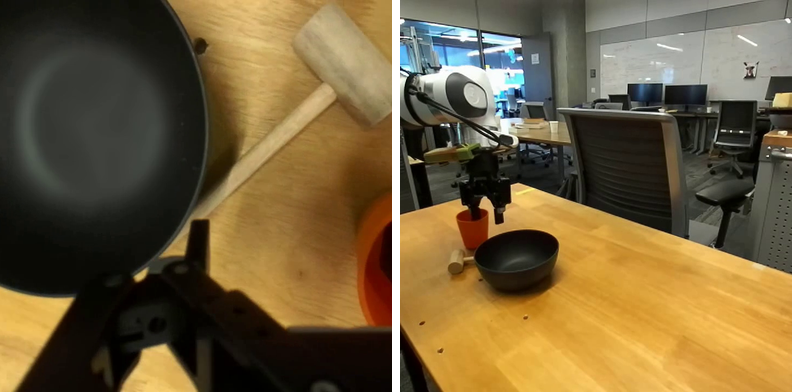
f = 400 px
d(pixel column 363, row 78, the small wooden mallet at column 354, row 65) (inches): 0.3
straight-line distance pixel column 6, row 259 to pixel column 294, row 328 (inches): 7.3
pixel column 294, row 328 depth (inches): 3.9
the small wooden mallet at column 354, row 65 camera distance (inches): 7.8
